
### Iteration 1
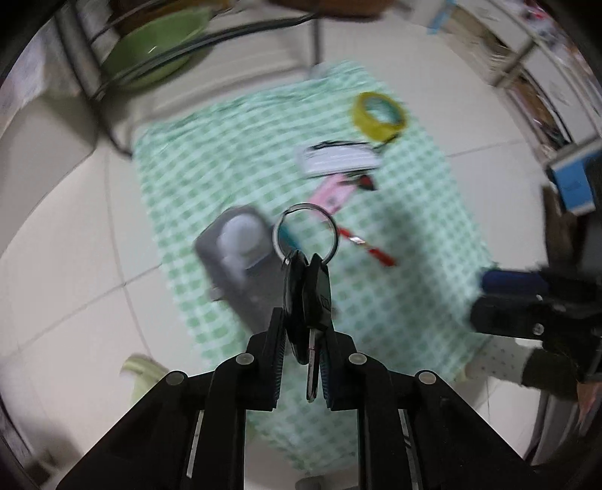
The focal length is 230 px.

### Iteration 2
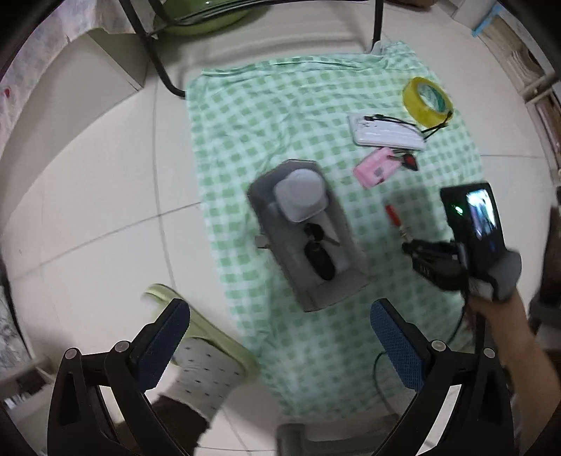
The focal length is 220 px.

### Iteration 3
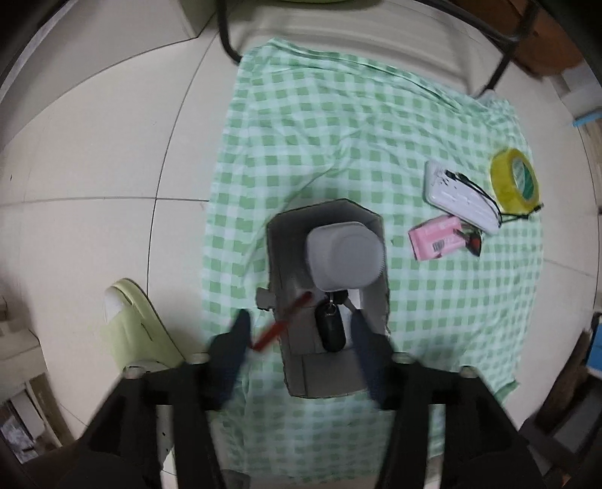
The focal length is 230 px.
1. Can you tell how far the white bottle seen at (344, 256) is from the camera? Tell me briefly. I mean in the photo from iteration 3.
It's 144 mm away.

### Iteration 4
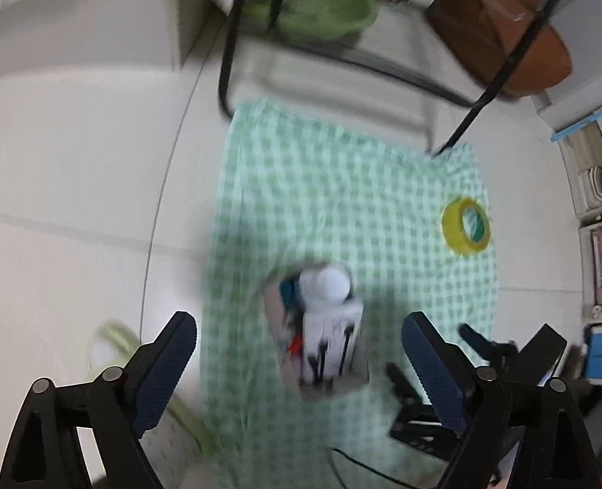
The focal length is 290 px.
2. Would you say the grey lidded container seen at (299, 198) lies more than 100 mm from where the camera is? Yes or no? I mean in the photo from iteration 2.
Yes
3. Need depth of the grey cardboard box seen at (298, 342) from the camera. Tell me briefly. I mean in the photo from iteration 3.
282 mm, roughly.
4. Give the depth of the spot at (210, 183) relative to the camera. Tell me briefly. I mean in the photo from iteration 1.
The depth is 366 mm.
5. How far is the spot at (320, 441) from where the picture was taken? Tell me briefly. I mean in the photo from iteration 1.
About 320 mm.
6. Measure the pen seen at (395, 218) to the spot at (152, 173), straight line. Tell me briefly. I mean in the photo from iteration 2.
Approximately 466 mm.
